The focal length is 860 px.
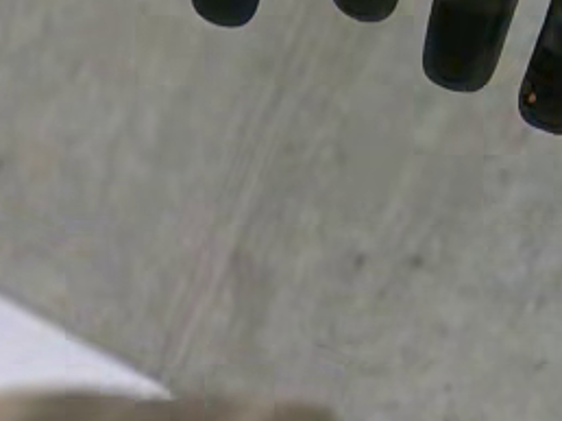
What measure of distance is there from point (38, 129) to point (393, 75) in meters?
0.283

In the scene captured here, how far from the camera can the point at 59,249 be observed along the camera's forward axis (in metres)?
0.682

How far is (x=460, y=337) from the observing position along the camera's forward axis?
59.1 cm

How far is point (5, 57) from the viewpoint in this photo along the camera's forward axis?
2.300 feet

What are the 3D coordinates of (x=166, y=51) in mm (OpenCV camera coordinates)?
(-87, -118, 660)

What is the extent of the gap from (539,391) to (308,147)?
229 millimetres

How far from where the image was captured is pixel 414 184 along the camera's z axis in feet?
1.981

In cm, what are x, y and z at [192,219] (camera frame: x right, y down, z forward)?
(-6.7, 0.7, 64.9)

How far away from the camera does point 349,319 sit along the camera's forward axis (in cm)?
61.3

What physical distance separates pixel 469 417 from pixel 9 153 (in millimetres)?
413

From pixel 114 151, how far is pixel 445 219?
0.256 m

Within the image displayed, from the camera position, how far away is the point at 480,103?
23.36 inches

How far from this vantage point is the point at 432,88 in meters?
0.603

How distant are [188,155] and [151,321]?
0.425ft

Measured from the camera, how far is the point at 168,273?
65.4 cm

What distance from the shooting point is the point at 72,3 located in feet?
2.243

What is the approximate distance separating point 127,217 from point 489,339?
0.927 ft

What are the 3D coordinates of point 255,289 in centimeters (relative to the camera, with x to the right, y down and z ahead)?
(-1.9, 5.8, 63.3)
